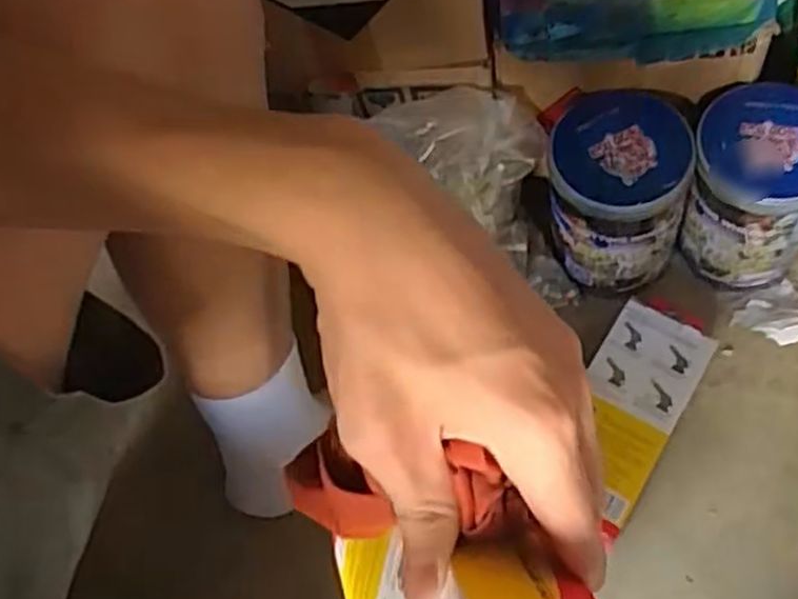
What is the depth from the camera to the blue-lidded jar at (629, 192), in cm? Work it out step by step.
Edges: (619, 90), (619, 294)
Actual size parallel to the image plane: about 17.5 cm
Size in pixels = 294 - 90 = 204 px
Focal length: about 810 px
Depth = focal length * actual size / size in pixels = 810 * 17.5 / 204 = 69.5 cm
